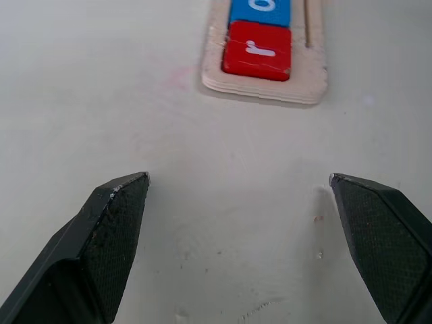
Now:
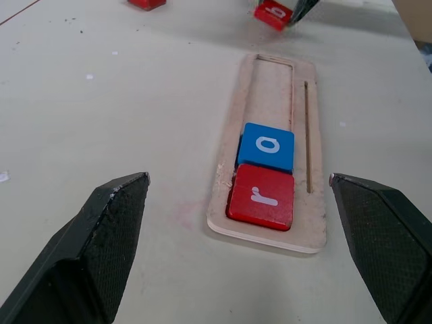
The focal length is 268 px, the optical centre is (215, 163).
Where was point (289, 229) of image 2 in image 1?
[288, 79]
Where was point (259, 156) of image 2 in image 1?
[253, 14]
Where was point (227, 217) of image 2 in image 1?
[223, 71]
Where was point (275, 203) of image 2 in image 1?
[272, 54]
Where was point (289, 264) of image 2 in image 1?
[289, 114]
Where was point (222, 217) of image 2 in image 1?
[217, 71]
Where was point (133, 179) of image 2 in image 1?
on the gripper
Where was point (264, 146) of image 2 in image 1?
[258, 5]
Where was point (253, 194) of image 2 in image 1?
[248, 46]
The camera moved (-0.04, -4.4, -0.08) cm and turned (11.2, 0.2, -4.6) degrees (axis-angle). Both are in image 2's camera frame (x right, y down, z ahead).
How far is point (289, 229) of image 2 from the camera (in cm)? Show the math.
Match in image 1: (288, 79)
Lens distortion: small
Without the rotation = (288, 79) rotated by (-11.2, -0.2, 4.6) degrees = (288, 140)
Parallax in y = 140 - 229 = -89 px
Pixels from centre = 140 - 163 = -23 px
Depth = (focal length * move down - pixels from centre * move ahead) / parallax = (268 * (-4.4) - (-23) * (-0.08)) / (-89) = (-1179.2 - 1.84) / (-89) = -1181.04 / (-89) = 13.3 cm
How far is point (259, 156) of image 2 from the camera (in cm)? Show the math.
Match in image 1: (253, 14)
Lens distortion: small
Without the rotation = (253, 14) rotated by (-11.2, -0.2, 4.6) degrees = (258, 80)
Parallax in y = 80 - 156 = -76 px
Pixels from centre = 80 - 163 = -83 px
Depth = (focal length * move down - pixels from centre * move ahead) / parallax = (268 * (-4.4) - (-83) * (-0.08)) / (-76) = (-1179.2 - 6.64) / (-76) = -1185.84 / (-76) = 15.6 cm
